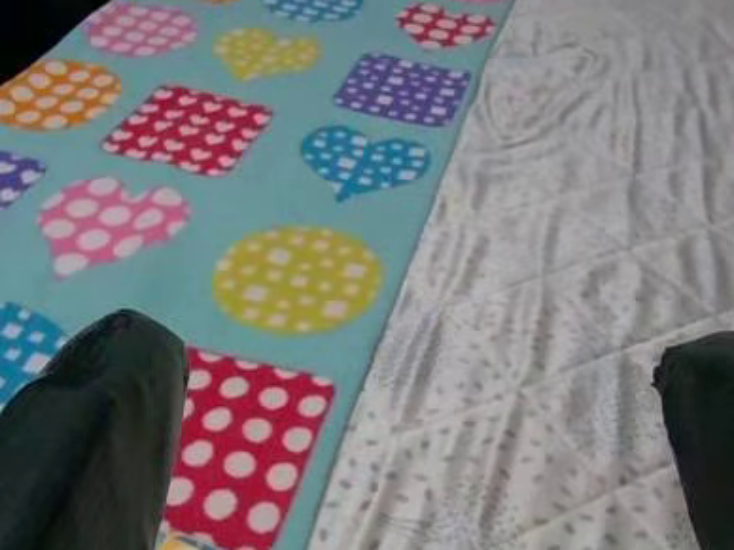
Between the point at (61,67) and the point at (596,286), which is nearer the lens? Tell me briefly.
the point at (596,286)

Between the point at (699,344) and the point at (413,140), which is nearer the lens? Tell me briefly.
the point at (699,344)

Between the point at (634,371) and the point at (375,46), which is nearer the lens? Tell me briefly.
the point at (634,371)

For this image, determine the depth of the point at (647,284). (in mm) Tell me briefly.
643 mm or so.

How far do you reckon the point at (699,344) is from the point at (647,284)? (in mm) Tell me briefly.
I'd say 580 mm.

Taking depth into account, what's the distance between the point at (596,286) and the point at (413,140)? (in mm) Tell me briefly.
Close to 261 mm.

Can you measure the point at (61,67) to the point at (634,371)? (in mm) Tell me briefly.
approx 673 mm

